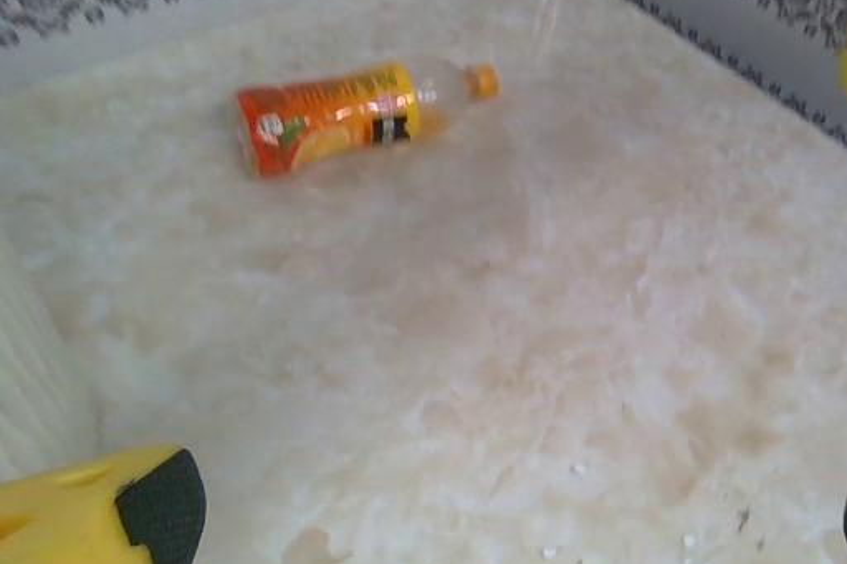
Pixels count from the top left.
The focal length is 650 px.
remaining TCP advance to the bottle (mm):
405
